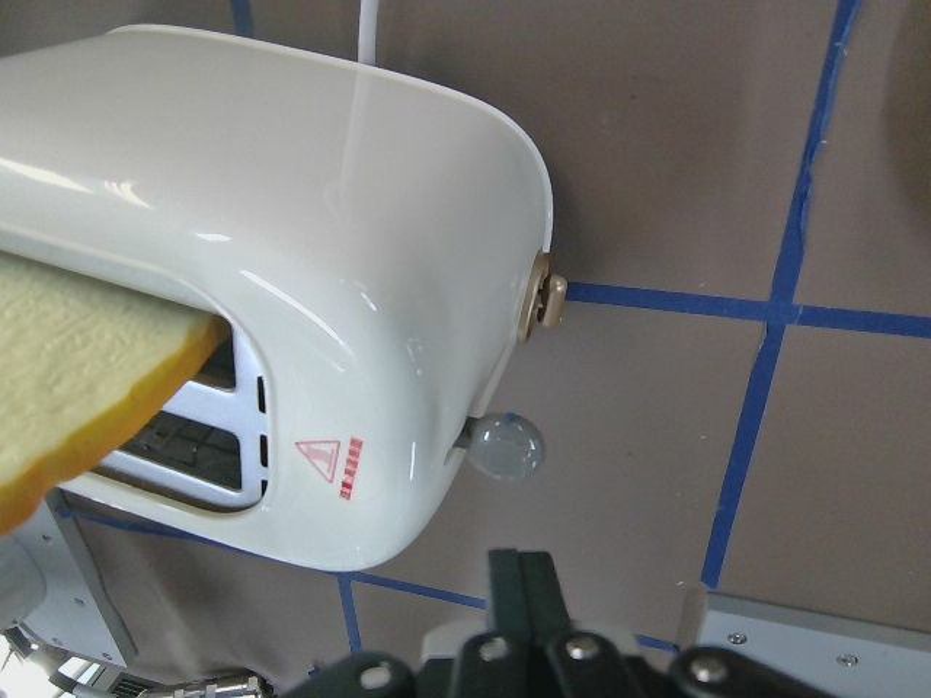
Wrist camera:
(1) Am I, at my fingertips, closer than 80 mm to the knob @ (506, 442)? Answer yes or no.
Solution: Yes.
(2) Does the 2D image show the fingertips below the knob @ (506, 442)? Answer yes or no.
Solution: Yes.
